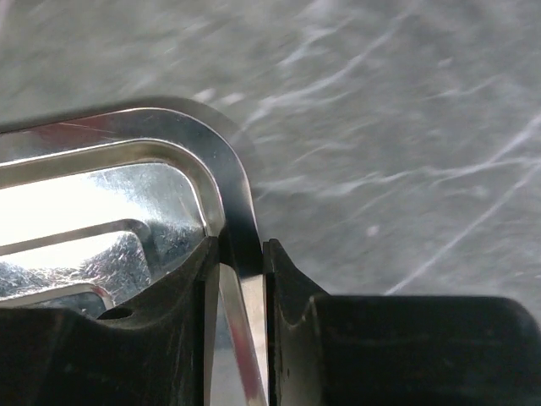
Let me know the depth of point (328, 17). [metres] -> Approximately 0.135 m.
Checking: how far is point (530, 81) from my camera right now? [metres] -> Approximately 0.159 m.
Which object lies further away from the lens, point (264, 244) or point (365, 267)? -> Point (365, 267).
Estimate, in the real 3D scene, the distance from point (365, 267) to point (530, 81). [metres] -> Approximately 0.107 m.
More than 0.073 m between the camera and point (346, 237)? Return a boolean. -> True
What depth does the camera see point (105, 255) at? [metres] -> Approximately 0.143 m.
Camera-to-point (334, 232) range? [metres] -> Approximately 0.163 m.
